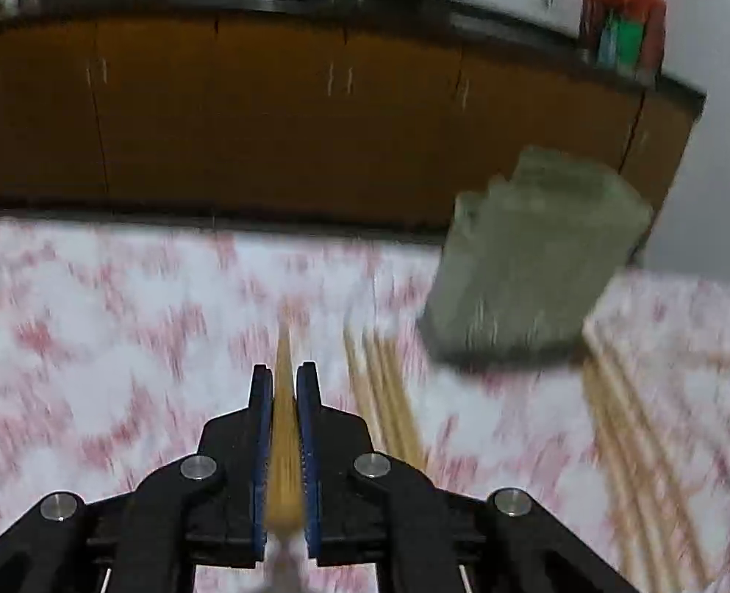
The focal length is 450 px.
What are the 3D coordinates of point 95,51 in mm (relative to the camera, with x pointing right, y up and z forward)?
(-806, 760, 1065)

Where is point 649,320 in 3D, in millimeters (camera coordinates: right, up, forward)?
(329, -32, 446)

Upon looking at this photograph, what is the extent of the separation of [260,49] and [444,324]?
119.8cm

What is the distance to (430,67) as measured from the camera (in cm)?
129.5

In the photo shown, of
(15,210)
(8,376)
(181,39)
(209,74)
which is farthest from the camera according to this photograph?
(15,210)

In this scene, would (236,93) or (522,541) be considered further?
(236,93)

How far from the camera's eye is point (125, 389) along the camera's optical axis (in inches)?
10.07

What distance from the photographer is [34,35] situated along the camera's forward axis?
972mm

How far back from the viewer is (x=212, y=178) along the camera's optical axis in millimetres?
1432

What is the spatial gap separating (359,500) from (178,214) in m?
1.62

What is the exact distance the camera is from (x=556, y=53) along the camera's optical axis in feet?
4.54

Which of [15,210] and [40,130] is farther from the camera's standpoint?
[15,210]

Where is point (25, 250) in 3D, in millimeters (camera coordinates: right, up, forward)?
(-303, 37, 324)

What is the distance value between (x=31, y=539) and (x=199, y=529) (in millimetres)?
29

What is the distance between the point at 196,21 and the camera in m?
1.09

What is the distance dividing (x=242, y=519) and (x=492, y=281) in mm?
240

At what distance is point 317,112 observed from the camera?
4.408 feet

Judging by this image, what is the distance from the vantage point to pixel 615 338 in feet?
1.33

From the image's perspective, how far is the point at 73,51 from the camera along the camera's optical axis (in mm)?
1046

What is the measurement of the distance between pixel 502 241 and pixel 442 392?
117mm

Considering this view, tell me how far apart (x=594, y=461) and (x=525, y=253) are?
0.16 metres

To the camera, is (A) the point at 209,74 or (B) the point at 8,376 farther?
(A) the point at 209,74

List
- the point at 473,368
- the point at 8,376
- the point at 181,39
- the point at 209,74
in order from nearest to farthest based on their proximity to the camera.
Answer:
1. the point at 8,376
2. the point at 473,368
3. the point at 181,39
4. the point at 209,74
